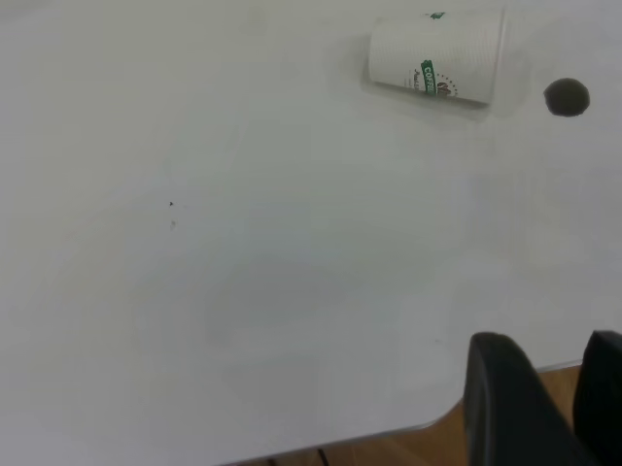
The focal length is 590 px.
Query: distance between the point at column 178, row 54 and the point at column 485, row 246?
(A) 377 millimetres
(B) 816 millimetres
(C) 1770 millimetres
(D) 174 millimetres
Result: A
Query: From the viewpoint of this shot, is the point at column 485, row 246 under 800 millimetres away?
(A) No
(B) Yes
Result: B
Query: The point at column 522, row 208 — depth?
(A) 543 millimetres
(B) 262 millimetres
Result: A
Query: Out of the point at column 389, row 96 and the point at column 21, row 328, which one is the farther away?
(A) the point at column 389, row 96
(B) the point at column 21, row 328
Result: A
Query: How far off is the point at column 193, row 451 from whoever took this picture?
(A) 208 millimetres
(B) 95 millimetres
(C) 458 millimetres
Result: C
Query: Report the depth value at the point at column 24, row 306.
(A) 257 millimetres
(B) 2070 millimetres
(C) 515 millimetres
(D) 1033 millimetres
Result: C
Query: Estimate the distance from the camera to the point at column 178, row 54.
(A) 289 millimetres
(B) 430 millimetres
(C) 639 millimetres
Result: C
